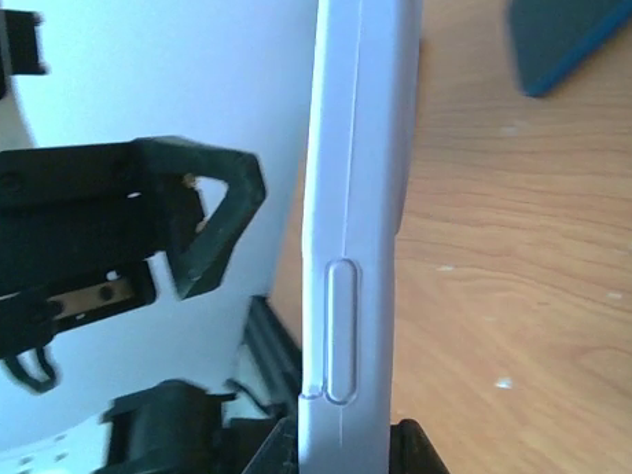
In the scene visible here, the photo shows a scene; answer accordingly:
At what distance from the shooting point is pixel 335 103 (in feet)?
0.211

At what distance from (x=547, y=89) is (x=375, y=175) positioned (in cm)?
21.8

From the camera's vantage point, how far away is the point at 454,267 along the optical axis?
0.982ft

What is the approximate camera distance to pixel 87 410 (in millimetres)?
696

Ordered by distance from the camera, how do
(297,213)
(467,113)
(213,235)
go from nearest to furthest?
(213,235), (467,113), (297,213)

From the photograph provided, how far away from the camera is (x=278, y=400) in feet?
1.680

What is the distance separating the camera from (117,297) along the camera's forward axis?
0.219 metres

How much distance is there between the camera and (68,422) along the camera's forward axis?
0.694m

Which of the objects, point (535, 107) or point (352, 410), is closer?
point (352, 410)

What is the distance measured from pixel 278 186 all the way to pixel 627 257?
54.2cm

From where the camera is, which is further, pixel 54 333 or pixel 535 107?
pixel 535 107

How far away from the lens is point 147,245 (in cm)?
22.4

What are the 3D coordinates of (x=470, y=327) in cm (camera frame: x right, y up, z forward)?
(8.0, -4.7, 27.5)

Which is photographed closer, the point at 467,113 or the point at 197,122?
the point at 467,113

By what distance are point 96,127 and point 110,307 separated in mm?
470

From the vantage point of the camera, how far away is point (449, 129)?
1.079ft

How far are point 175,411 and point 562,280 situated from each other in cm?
28.5

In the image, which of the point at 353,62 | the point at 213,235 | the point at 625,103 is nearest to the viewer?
the point at 353,62

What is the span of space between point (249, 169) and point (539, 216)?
0.475 ft

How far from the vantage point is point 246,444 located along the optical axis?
1.324 ft

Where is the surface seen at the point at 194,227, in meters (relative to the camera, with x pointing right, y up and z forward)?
(-0.047, 0.004, 0.214)

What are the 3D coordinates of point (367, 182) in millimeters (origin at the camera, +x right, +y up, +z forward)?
(6, 7, 64)

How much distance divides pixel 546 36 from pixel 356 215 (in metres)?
0.228
